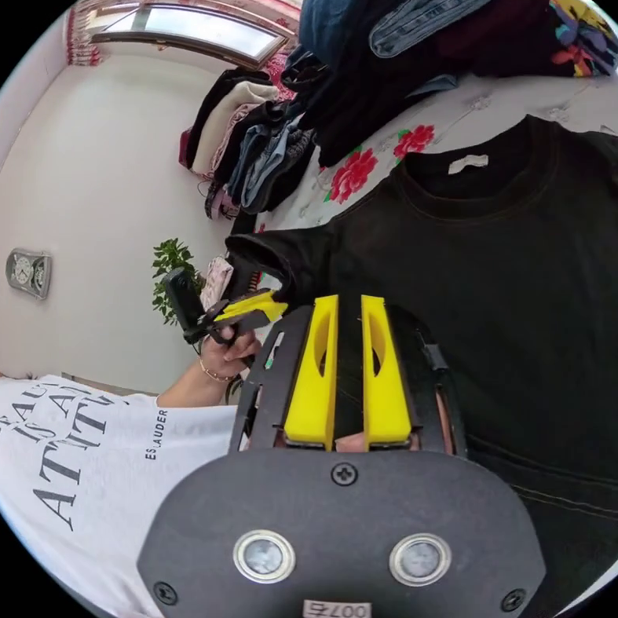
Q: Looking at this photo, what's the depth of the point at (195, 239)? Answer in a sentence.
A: It's about 1.690m away.
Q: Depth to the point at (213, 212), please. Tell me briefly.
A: Estimated at 1.590m.
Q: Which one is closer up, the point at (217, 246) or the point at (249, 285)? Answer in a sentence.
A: Pretty sure it's the point at (249, 285).
